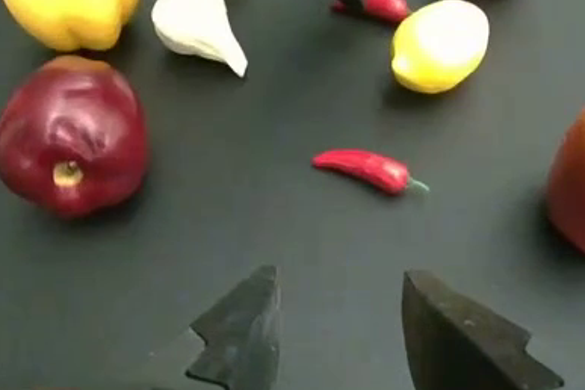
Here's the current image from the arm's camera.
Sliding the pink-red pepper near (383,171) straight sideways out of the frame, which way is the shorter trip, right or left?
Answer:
Right.
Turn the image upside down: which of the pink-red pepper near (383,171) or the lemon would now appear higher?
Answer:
The pink-red pepper.
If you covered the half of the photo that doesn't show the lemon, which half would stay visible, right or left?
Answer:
Right.
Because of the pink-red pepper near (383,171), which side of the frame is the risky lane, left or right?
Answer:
Right.
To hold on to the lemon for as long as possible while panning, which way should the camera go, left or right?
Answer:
Right.
